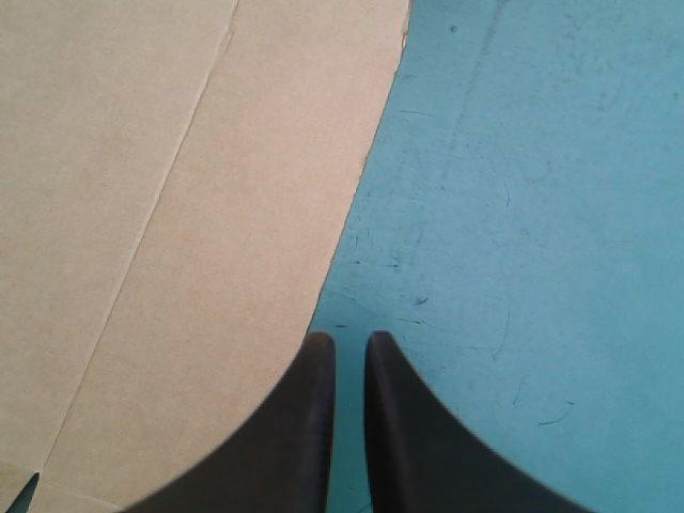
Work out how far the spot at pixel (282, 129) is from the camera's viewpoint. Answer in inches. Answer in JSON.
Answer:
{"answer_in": 11.4}
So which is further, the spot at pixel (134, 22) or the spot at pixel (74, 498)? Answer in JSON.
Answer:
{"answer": "spot at pixel (134, 22)"}
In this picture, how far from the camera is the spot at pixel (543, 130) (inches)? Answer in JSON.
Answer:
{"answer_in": 11.5}
